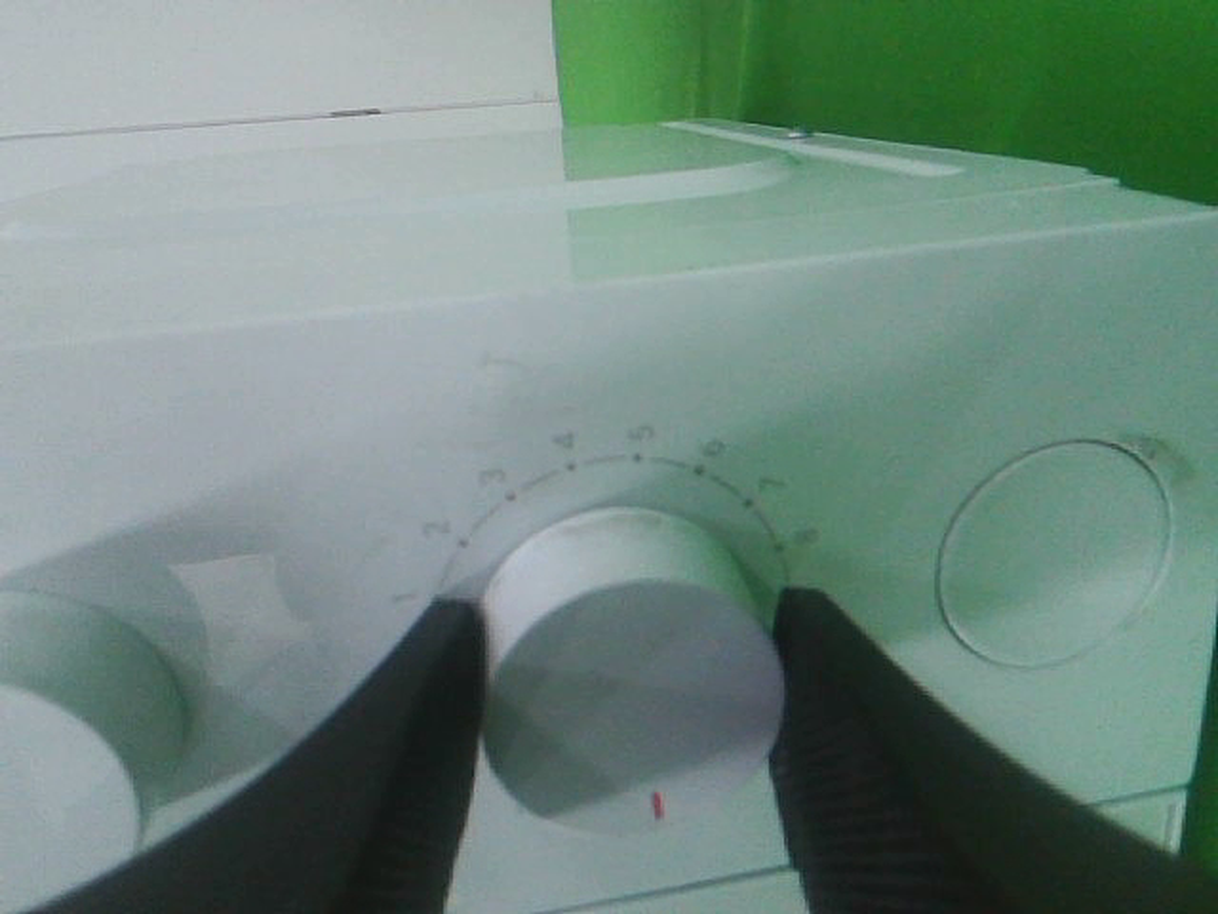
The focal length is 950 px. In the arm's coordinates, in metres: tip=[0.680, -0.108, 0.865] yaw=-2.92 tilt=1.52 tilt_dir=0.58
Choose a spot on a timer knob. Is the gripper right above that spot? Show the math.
Timer knob: at (619, 709)
Spot straight below the gripper: (610, 670)
Gap right in the picture ≈ 0.010 m
Gap up in the picture ≈ 0.008 m (measured in the arm's xy plane; from this camera angle, the point appears below the landing spot)
Picture right, in the arm's axes = (cos(yaw), sin(yaw)) = (cos(-2.92), sin(-2.92)) = (-0.976, -0.220)
Picture up, in the arm's axes = (-sin(yaw), cos(yaw)) = (0.220, -0.976)
Move = gap right · picture right + gap up · picture up = 0.010 · (-0.976, -0.220) + 0.008 · (0.220, -0.976) = (-0.008, -0.010) m
Target = tip + move = (0.680, -0.108) + (-0.008, -0.010) = (0.672, -0.118) m
Distance to move = √((-0.008)² + (-0.010)²) = 0.013 m
Lined up (within 0.02 m)? 0.013 < 0.02, so yes
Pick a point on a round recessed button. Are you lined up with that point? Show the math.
Round recessed button: at (1055, 555)
Spot straight below the gripper: (610, 670)
Gap right in the picture ≈ -0.014 m (measured in the arm's xy plane; from this camera angle, the point appears right of the landing spot)
Gap up in the picture ≈ 0.003 m
Picture right, in the arm's axes = (cos(yaw), sin(yaw)) = (cos(-2.92), sin(-2.92)) = (-0.976, -0.220)
Picture up, in the arm's axes = (-sin(yaw), cos(yaw)) = (0.220, -0.976)
Move = gap right · picture right + gap up · picture up = -0.014 · (-0.976, -0.220) + 0.003 · (0.220, -0.976) = (0.014, 0.000) m
Target = tip + move = (0.680, -0.108) + (0.014, 0.000) = (0.694, -0.108) m
Distance to move = √(0.014² + 0.000²) = 0.014 m
Lined up (within 0.02 m)? 0.014 < 0.02, so yes
